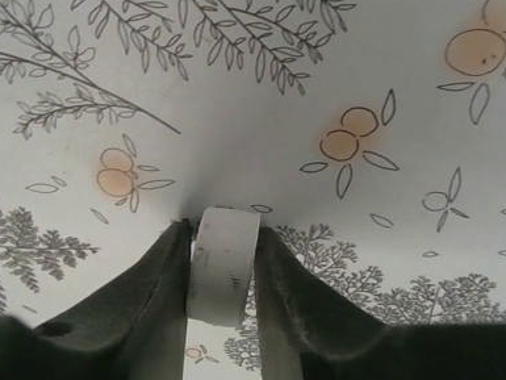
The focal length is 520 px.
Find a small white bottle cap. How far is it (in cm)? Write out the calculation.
Pixel: (222, 267)
Edges: (211, 323), (230, 209)
Apparent size = √((230 - 211)² + (323 - 209)²) = 116 px
True size ≈ 3.3 cm
Depth = focal length · true size / apparent size = 520 · 3.3 / 116 = 14.8 cm
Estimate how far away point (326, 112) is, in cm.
12.5
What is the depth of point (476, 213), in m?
0.138
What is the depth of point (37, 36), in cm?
12.1
